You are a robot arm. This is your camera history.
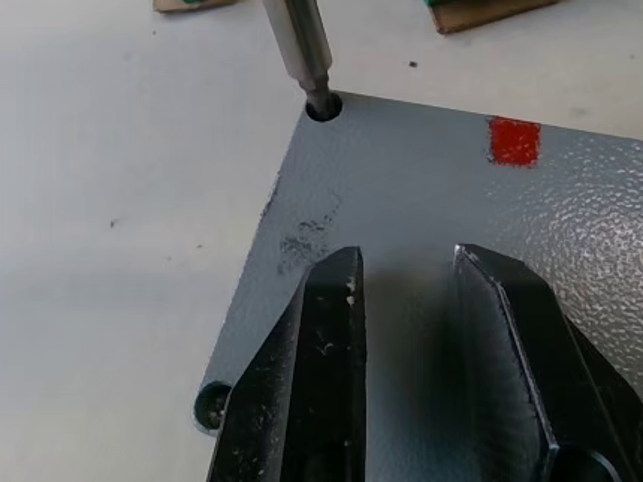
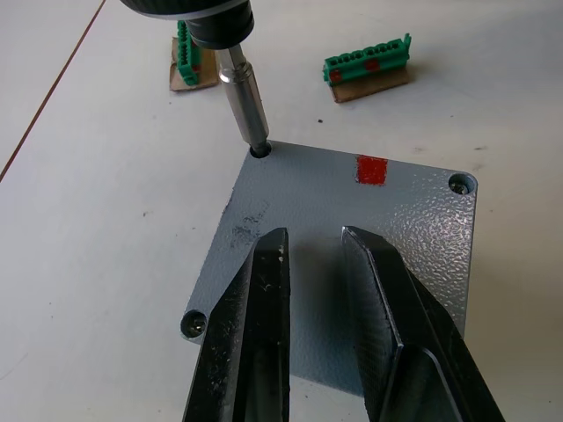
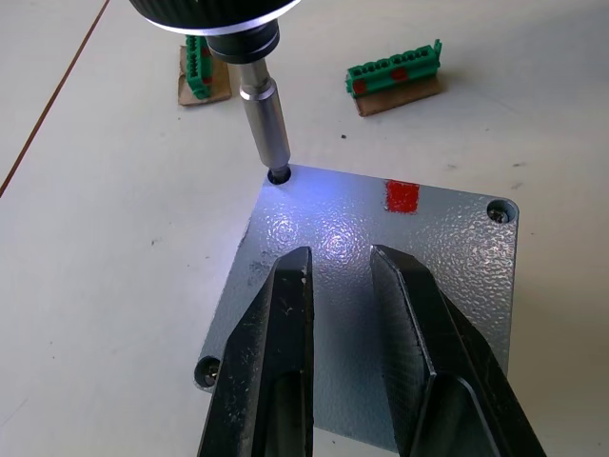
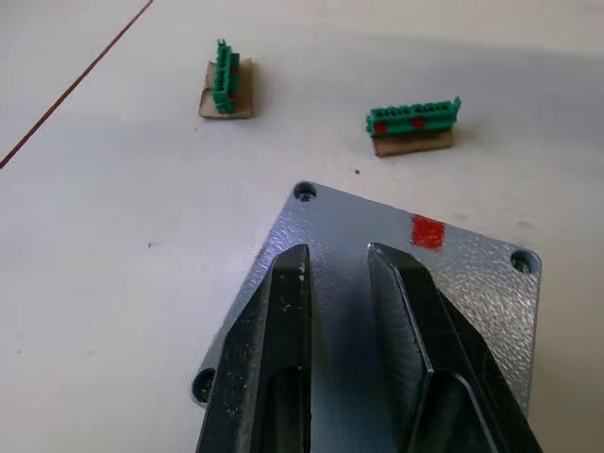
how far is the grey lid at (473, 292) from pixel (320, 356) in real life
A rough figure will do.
Approximately 0.05 m
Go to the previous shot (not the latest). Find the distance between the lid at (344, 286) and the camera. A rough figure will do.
Approximately 0.10 m
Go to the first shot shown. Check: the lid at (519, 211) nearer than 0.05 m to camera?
No
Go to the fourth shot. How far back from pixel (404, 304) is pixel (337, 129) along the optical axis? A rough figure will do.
Approximately 0.14 m
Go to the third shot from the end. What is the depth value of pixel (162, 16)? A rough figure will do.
Approximately 0.07 m
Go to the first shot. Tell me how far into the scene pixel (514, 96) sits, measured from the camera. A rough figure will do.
Approximately 0.18 m
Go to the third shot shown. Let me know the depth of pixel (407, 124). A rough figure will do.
Approximately 0.19 m
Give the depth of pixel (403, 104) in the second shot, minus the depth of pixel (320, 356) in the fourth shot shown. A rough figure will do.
0.11 m
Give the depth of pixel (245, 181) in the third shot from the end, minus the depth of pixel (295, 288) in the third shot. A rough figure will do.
0.04 m
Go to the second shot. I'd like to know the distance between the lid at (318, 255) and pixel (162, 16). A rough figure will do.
Approximately 0.07 m
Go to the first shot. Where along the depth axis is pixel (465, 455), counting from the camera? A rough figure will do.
Approximately 0.09 m
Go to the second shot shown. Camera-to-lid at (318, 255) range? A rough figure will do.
Approximately 0.10 m
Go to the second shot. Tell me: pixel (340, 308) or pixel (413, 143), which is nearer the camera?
Pixel (340, 308)
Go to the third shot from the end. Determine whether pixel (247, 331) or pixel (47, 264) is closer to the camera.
Pixel (247, 331)
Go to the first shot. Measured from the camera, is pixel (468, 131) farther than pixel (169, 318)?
No
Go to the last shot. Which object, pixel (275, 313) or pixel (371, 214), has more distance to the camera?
Pixel (371, 214)
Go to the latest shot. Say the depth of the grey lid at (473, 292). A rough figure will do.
Approximately 0.10 m
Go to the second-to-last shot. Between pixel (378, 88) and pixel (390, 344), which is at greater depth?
Pixel (378, 88)
